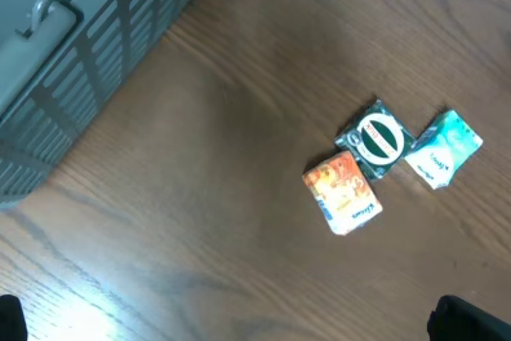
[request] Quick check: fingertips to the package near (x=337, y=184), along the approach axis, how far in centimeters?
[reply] 30.9cm
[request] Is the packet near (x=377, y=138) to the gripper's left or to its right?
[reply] right
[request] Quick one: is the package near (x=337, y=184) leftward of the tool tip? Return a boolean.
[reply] false
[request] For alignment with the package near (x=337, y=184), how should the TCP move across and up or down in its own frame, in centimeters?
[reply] 11.6cm to the right, 12.7cm down
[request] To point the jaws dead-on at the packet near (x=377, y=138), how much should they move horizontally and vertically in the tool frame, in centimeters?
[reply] 16.4cm to the right, 9.3cm down
